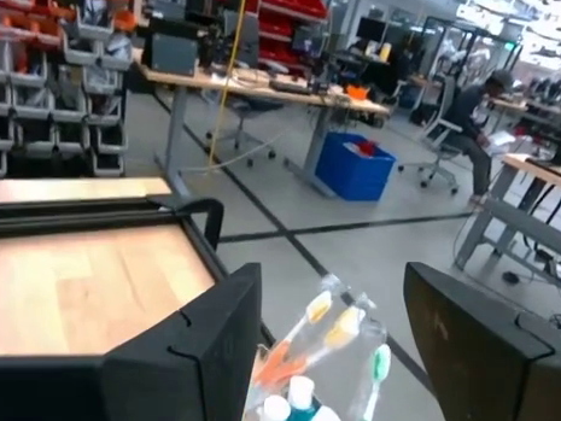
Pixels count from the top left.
Give me the depth of the spot at pixel (71, 304).
1. 0.50 meters
2. 0.32 meters
1
camera to the spot at pixel (58, 321) distance pls
1. 1.79 meters
2. 0.74 meters
3. 0.47 meters
4. 1.15 meters
3
What distance separates the spot at pixel (6, 117) from the camera?
1. 0.95 meters
2. 1.88 meters
3. 0.68 meters
4. 1.34 meters
2
Measure how far the spot at pixel (6, 117) and the spot at pixel (91, 77) are from each other.
1. 0.43 meters
2. 0.78 meters
1
Given the spot at pixel (91, 77) and the spot at pixel (331, 358), return the one farther from the camera.
1. the spot at pixel (91, 77)
2. the spot at pixel (331, 358)
1
